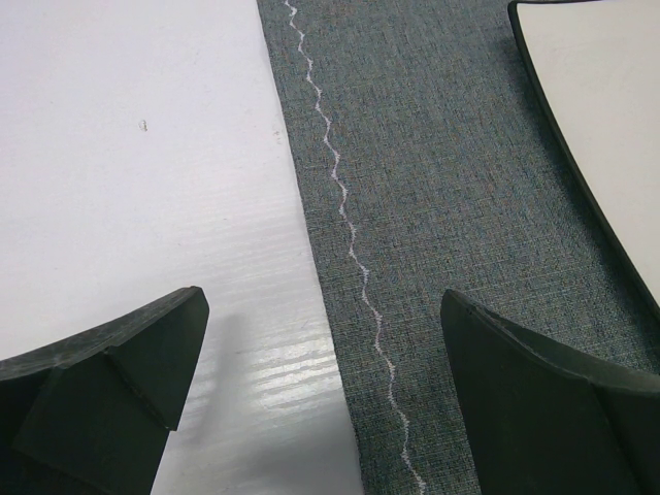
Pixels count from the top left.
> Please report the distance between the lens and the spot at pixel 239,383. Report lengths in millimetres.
168 millimetres
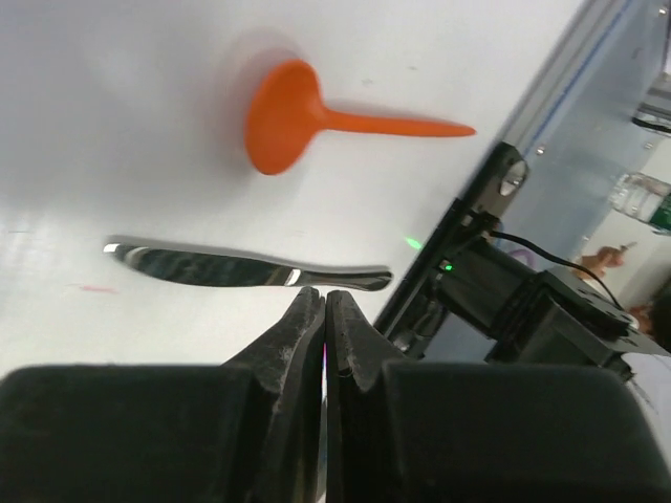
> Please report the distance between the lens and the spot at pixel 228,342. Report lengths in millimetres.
210 millimetres
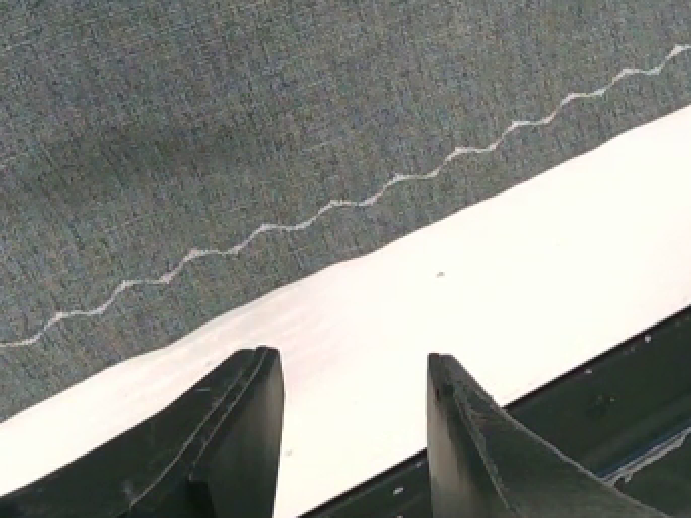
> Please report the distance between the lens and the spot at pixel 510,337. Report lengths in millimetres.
301 millimetres
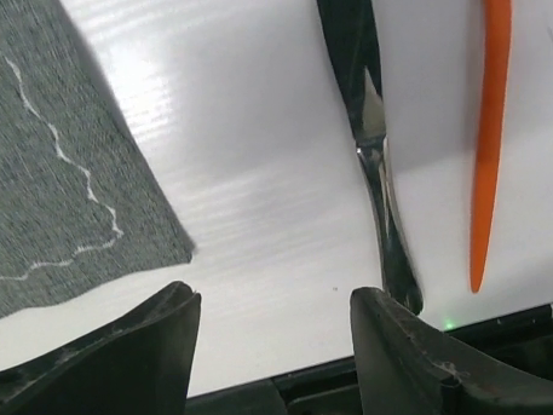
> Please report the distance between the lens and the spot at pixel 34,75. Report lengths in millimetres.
154 millimetres
